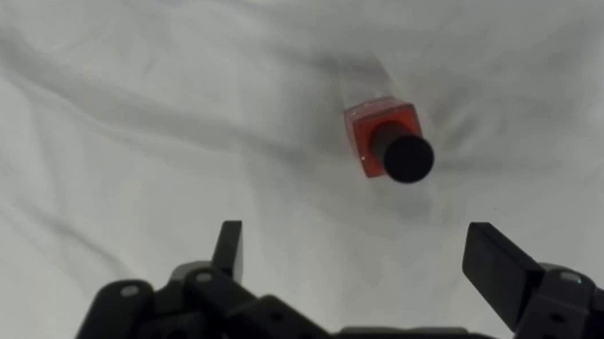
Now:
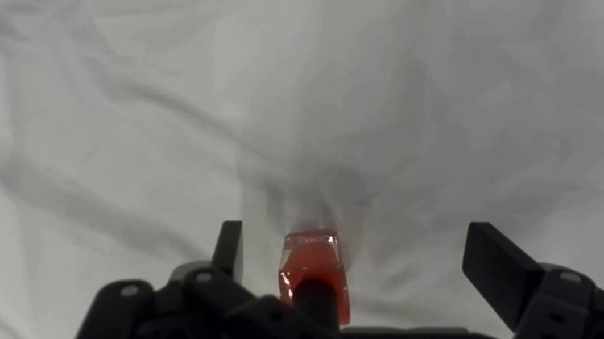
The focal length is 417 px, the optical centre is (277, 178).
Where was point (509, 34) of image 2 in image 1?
out of view
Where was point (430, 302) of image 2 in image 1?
[496, 152]
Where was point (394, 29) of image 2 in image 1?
out of view
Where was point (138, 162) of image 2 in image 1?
[196, 63]
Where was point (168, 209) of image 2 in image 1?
[230, 104]
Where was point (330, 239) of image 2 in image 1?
[392, 101]
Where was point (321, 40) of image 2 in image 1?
out of view
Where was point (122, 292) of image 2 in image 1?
on the gripper
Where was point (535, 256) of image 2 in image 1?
[595, 86]
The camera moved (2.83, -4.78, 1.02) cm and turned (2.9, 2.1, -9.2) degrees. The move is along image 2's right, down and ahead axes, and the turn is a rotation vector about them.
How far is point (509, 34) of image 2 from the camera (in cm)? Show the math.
Match in image 1: out of view, so can't triangulate
Estimated depth ≈ 18.2 cm
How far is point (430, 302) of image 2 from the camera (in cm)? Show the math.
Match in image 1: (496, 152)
Lens distortion: small
Without the rotation = (496, 152) rotated by (-2.9, -2.1, 9.2) degrees = (477, 207)
Shift in y = 207 - 302 = -95 px
Pixels from centre = 207 - 178 = 29 px
Depth = (focal length · move down - pixels from centre · move ahead) / shift = (417 · (-4.78) - 29 · 1.02) / (-95) = (-1993.26 - 29.58) / (-95) = -2022.84 / (-95) = 21.3 cm
